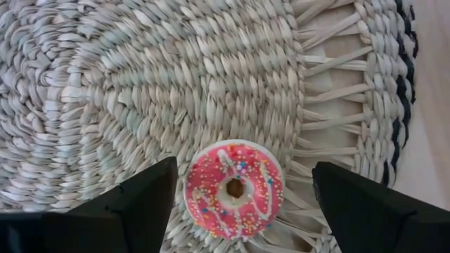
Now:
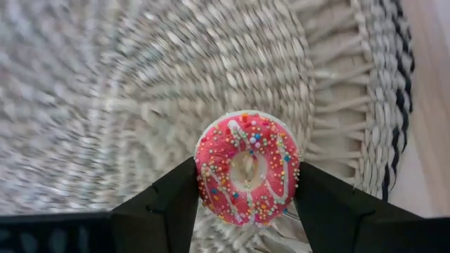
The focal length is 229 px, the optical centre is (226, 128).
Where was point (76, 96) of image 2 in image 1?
[29, 85]
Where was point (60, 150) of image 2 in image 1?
[12, 148]
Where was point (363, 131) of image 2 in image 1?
[359, 123]
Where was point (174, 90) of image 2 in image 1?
[143, 77]
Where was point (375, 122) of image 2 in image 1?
[373, 114]
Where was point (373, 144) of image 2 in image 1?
[370, 138]
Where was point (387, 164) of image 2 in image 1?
[386, 161]
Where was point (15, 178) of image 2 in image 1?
out of view
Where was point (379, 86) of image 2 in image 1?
[377, 73]
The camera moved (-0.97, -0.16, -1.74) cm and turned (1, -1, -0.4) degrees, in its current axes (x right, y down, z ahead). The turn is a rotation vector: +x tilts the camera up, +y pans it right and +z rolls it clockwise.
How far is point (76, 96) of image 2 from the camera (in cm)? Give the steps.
Match in image 1: (29, 85)
Lens distortion: small
Without the rotation = (29, 85) rotated by (-1, 1, 0.4) degrees = (37, 88)
Disparity in x = 37 - 76 = -39 px
Pixels from centre = 37 - 226 = -189 px
Depth = (focal length · move right - pixels from centre · move ahead) / disparity = (229 · (-0.97) - (-189) · (-1.74)) / (-39) = (-222.13 - 328.86) / (-39) = -550.99 / (-39) = 14.1 cm
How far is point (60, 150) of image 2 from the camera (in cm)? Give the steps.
Match in image 1: (12, 148)
Lens distortion: small
Without the rotation = (12, 148) rotated by (-1, 1, 0.4) degrees = (19, 150)
Disparity in x = 19 - 60 = -41 px
Pixels from centre = 19 - 226 = -207 px
Depth = (focal length · move right - pixels from centre · move ahead) / disparity = (229 · (-0.97) - (-207) · (-1.74)) / (-41) = (-222.13 - 360.18) / (-41) = -582.31 / (-41) = 14.2 cm
